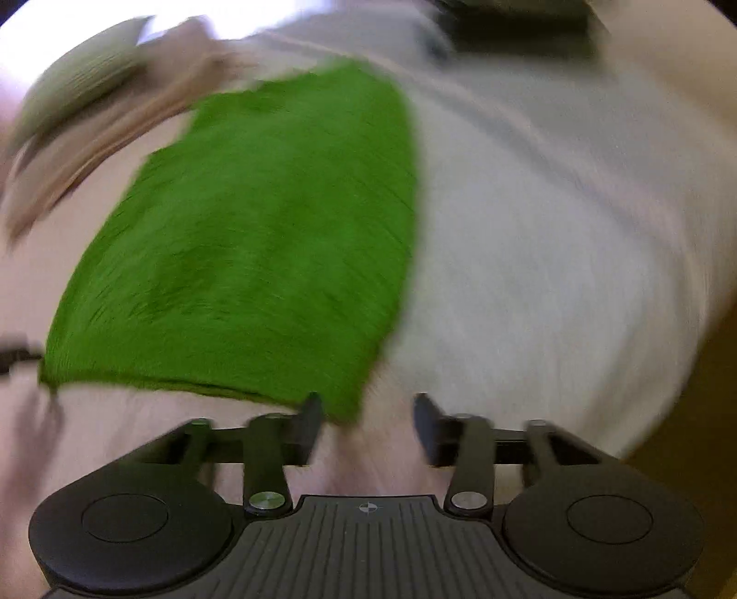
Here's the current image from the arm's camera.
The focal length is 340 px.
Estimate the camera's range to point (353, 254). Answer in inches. 9.4 in.
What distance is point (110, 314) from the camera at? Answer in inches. 10.1 in.
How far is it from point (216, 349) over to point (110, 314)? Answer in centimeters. 13.4 cm.
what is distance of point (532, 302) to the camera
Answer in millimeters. 198 mm.
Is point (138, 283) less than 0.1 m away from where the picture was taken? No.
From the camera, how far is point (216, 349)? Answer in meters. 0.224 m.
